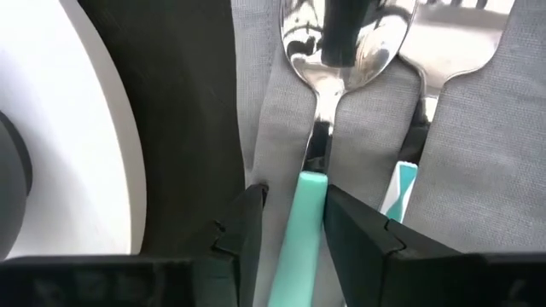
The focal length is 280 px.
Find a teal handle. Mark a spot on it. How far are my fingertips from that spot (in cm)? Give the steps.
Where the fingertips would meet: at (299, 201), depth ~ 10.9 cm
Teal handle: at (299, 258), depth ~ 10.3 cm
Ahead = object depth - fingertip depth = 10.3 - 10.9 = -0.6 cm
Right of the fingertips ~ -0.1 cm
Down from the fingertips ~ 2.0 cm
Distance = sqrt(ahead**2 + right**2 + down**2) = sqrt((-0.6)**2 + (-0.1)**2 + 2.0**2) = 2.1 cm
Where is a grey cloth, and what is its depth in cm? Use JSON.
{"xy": [476, 209], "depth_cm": 9.5}
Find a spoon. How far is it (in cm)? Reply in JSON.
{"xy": [344, 34], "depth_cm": 8.9}
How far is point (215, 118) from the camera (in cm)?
12.6
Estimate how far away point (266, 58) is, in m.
0.106
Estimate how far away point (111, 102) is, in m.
0.114
